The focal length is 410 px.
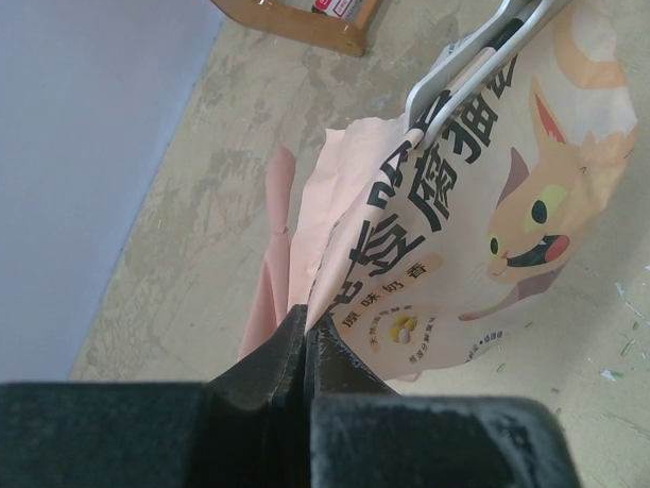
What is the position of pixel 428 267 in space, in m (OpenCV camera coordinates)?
(0.040, 0.009, 0.158)

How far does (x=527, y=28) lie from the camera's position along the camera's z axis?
0.13 metres

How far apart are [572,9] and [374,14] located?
236mm

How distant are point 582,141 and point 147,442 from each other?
20.6cm

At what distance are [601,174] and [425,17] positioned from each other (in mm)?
236

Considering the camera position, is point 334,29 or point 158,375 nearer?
point 334,29

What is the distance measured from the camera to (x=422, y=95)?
126mm

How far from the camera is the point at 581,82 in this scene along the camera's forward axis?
0.574ft

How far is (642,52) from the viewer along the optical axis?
0.887 ft

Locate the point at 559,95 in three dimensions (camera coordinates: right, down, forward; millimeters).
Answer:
(99, -63, 171)

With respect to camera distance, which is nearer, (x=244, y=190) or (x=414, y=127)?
(x=414, y=127)

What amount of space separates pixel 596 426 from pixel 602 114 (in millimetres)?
189

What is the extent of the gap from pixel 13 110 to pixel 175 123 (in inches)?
6.13

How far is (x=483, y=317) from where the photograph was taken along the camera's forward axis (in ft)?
0.67

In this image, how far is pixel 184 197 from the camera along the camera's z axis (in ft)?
1.51

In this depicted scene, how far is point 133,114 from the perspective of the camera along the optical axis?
1.528 ft

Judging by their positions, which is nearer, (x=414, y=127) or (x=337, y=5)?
(x=414, y=127)

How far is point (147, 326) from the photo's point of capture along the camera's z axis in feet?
1.49

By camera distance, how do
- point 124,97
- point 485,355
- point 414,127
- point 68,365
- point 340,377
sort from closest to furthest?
point 340,377
point 414,127
point 485,355
point 124,97
point 68,365

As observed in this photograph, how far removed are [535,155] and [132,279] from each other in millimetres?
447

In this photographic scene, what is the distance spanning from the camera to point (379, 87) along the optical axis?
0.36 meters

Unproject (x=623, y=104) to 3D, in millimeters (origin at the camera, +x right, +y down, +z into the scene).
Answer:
(134, -62, 181)

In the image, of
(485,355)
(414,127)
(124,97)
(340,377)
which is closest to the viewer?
(340,377)
